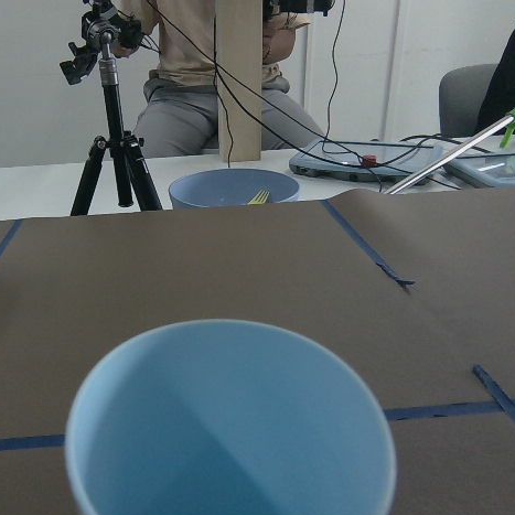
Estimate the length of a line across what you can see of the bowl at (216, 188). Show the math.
Real size ≈ 19.7 cm
Edges: (169, 191), (297, 182)
Size in the image = √((297 − 169)² + (191 − 182)²) = 128 px
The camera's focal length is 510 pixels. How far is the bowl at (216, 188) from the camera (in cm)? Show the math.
Distance = focal length × real size ÷ size in the image = 510 × 19.7 ÷ 128 = 78.5 cm
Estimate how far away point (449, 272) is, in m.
0.482
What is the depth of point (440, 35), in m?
2.412
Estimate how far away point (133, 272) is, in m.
0.516
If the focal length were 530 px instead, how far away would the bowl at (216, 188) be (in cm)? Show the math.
Distance = focal length × real size ÷ size in the image = 530 × 19.7 ÷ 128 = 81.6 cm
